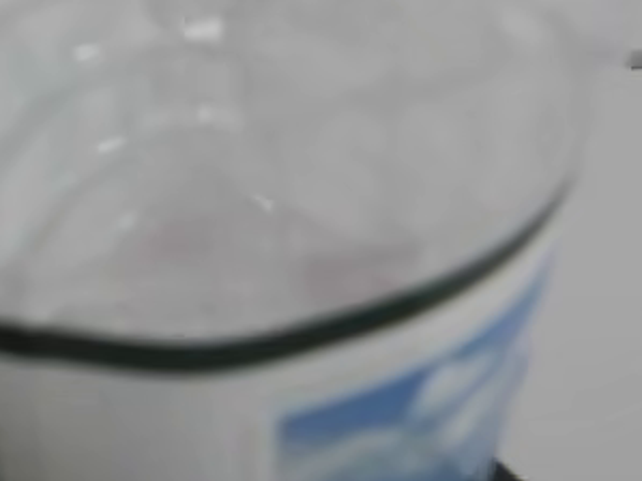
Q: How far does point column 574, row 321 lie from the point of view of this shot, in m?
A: 0.302
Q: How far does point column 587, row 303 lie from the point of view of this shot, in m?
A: 0.304
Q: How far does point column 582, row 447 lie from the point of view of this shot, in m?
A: 0.292
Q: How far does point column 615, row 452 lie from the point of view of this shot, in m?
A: 0.292
